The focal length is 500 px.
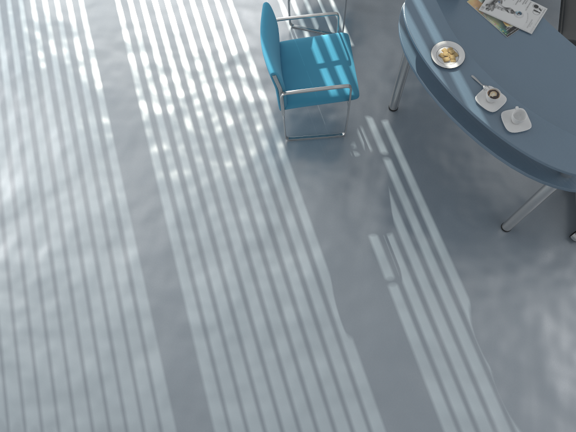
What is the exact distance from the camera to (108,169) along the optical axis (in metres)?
3.27

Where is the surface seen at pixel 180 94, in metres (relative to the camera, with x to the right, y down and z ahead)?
(-0.74, -0.84, 3.45)

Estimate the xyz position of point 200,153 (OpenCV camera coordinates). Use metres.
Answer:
(-0.57, -0.41, 3.28)

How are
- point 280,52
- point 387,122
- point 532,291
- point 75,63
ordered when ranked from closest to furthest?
point 532,291 < point 280,52 < point 387,122 < point 75,63

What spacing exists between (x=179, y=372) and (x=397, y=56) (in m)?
2.51

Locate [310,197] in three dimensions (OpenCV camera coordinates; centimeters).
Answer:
(14, -12, 314)

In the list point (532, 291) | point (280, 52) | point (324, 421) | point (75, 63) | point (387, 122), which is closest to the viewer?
point (324, 421)

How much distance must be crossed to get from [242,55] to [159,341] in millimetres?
2018

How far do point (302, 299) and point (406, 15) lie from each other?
163 centimetres

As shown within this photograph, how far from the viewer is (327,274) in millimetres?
2955

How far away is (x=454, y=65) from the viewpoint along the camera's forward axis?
2355mm

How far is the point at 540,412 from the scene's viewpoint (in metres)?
2.64

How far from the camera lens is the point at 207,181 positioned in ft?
10.5

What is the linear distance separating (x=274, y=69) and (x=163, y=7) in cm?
159

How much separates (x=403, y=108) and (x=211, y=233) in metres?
1.52

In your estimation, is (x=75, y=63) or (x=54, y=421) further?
(x=75, y=63)

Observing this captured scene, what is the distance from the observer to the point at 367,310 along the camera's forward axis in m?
2.87

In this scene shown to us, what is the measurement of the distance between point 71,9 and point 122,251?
2.00 m

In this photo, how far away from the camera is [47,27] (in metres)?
3.71

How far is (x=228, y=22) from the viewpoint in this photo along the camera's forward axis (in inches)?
144

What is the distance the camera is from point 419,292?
289 centimetres

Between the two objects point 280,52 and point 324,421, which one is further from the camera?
point 280,52
